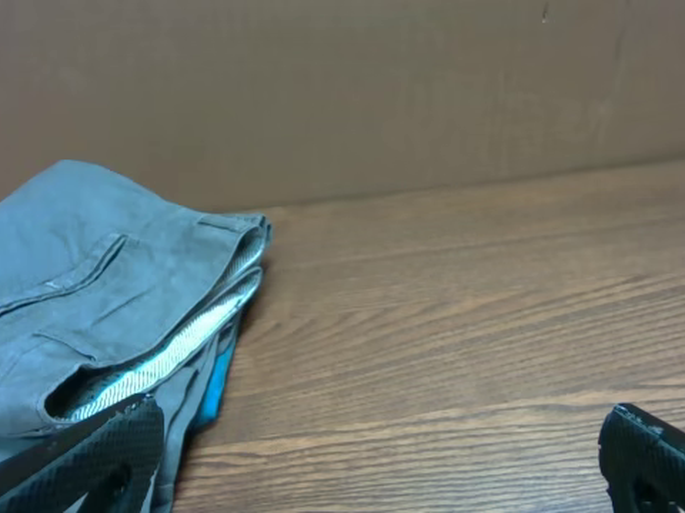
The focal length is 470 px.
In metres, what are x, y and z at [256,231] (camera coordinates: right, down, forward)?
(-0.070, -0.021, 0.390)

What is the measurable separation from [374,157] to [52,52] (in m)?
0.367

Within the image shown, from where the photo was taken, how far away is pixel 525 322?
365 mm

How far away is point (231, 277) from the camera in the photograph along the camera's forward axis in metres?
0.373

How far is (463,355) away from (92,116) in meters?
0.493

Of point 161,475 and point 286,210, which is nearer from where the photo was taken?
point 161,475

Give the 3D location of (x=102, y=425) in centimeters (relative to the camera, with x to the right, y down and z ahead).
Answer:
(-4.0, 2.8, 8.0)

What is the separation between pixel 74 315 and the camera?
1.090 ft

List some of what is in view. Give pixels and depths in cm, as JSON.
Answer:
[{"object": "brown cardboard wall", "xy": [384, 86], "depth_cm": 54.0}, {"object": "trousers", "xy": [70, 342], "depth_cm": 29.0}]

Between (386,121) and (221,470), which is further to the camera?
(386,121)

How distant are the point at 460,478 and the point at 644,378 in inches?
5.98

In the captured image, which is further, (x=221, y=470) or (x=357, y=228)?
(x=357, y=228)

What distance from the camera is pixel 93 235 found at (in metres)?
0.400

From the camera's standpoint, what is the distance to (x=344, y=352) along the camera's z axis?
365 mm

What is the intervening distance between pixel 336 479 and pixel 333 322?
0.148m

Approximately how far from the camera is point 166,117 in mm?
558

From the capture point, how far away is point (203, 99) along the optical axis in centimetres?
54.6

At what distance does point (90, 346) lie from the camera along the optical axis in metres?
0.295
